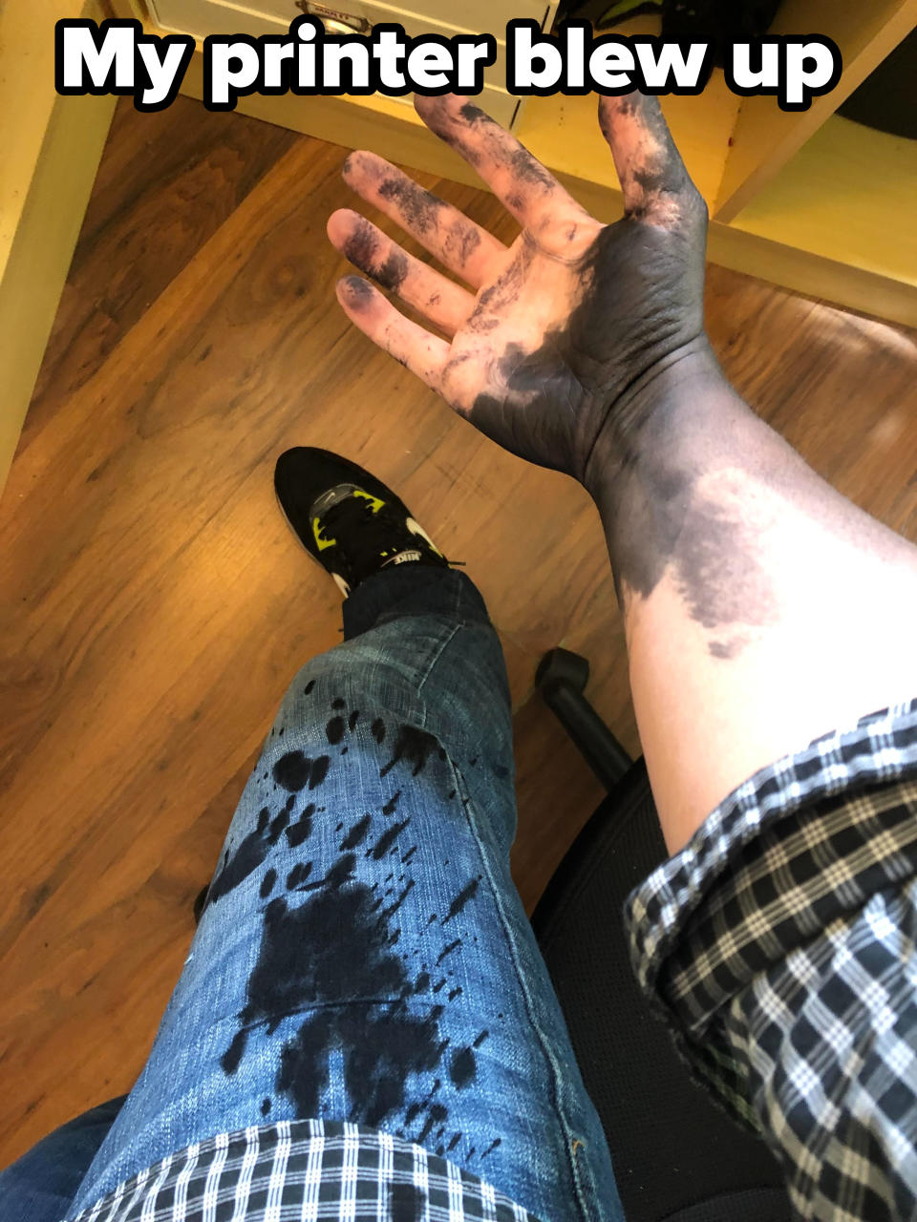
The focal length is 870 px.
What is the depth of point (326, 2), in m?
0.683
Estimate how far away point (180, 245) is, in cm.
82.7
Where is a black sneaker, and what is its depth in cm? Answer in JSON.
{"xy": [348, 517], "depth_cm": 78.5}
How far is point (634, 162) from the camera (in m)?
0.487
